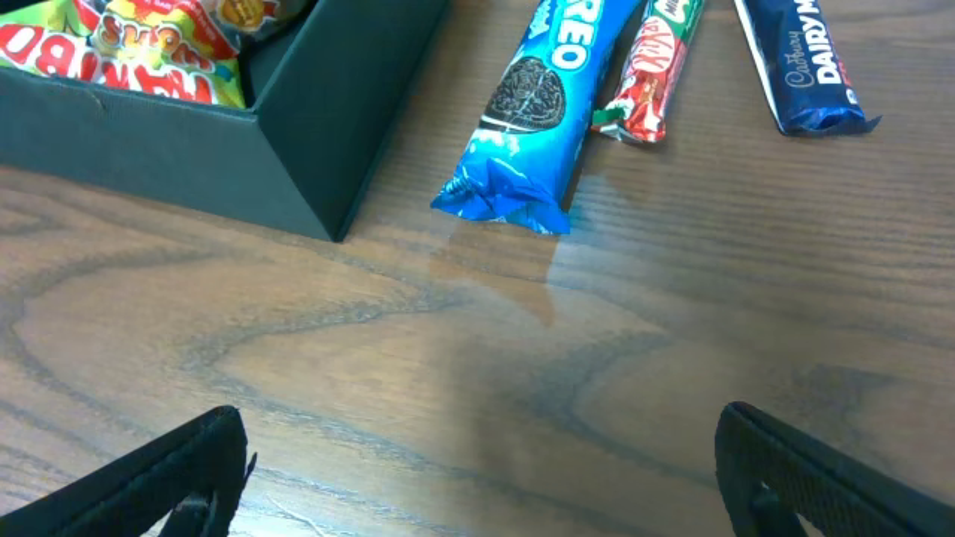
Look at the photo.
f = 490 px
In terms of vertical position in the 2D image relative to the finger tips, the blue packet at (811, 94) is further up.
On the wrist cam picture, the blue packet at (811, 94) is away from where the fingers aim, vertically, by 0.052 meters up.
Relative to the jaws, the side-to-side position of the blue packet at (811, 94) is 0.148 meters right.
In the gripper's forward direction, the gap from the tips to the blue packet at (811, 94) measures 0.153 meters.
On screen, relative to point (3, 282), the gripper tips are lower.
